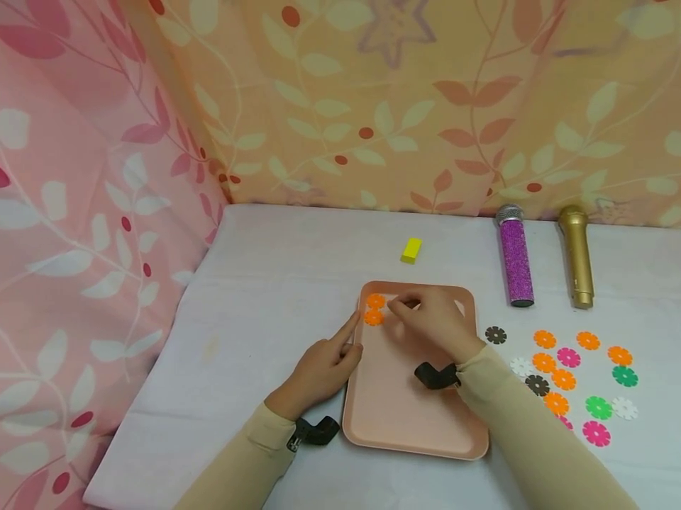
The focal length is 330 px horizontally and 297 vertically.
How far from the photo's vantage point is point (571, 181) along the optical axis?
0.591m

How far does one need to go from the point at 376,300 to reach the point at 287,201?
337 mm

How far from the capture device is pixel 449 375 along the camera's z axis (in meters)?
0.427

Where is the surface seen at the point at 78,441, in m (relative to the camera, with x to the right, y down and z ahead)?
(-0.340, 0.269, 0.443)

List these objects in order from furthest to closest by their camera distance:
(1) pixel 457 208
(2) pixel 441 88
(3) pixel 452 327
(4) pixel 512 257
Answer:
(1) pixel 457 208 > (4) pixel 512 257 > (2) pixel 441 88 > (3) pixel 452 327

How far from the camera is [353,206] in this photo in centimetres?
72.1

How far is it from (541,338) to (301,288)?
410mm

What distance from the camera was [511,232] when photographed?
61.1 centimetres

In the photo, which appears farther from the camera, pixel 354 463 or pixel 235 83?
pixel 235 83

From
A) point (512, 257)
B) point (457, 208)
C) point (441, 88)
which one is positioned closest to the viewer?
point (441, 88)

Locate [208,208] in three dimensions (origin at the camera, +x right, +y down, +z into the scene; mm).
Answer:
(-254, -101, 650)

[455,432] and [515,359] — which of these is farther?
[515,359]

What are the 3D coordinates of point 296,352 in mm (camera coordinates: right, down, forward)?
(-72, 179, 550)

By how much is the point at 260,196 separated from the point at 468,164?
1.436 feet

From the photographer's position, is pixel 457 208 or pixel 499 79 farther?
pixel 457 208

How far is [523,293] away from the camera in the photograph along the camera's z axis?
543 mm

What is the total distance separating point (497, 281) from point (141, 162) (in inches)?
24.25

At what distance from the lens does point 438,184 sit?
631 mm

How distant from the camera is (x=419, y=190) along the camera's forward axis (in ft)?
2.153

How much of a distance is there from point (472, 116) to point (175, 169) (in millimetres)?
475

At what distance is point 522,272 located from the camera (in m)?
0.563

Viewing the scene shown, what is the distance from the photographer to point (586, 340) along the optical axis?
1.689 ft

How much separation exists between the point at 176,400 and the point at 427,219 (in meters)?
0.573
